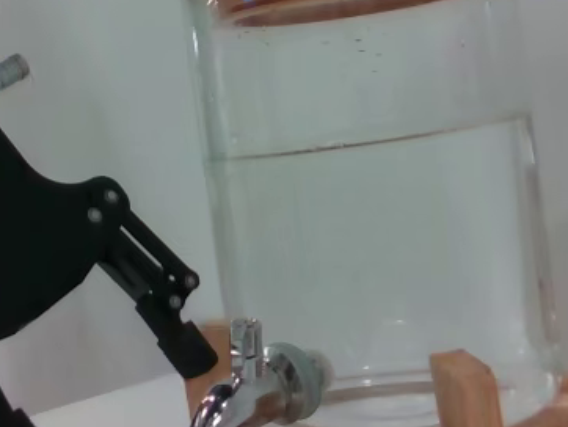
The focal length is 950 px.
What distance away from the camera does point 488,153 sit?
396 millimetres

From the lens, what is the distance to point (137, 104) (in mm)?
937

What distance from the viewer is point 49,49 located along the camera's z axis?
107.3 centimetres

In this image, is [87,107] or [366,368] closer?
[366,368]

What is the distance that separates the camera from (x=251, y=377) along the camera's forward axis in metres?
0.398

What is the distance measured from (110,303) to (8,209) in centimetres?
77.4

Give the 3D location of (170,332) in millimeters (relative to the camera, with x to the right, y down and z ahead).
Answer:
(-46, 47, 382)

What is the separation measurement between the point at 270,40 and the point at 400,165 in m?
0.076

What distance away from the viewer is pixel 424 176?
1.281ft

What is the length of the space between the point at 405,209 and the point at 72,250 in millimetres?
140

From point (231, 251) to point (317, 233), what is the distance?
0.050m

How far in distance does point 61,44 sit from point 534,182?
0.741 meters

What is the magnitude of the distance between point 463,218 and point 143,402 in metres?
0.547

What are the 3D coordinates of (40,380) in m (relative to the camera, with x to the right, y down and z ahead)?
(-0.329, 0.225, 1.289)

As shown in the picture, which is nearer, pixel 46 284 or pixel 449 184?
pixel 46 284

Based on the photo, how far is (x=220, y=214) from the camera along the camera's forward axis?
43.3cm

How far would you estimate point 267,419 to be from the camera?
400 millimetres

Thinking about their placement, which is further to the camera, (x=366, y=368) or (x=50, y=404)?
(x=50, y=404)

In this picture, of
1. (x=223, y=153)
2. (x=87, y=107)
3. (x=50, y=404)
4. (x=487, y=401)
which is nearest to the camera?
(x=487, y=401)

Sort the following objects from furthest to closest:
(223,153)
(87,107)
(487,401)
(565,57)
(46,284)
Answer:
(87,107) > (565,57) > (223,153) > (487,401) > (46,284)

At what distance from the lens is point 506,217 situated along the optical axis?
0.401 meters

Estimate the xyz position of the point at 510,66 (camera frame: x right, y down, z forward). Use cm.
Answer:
(9.7, -6.3, 41.0)

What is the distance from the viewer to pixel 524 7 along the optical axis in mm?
553
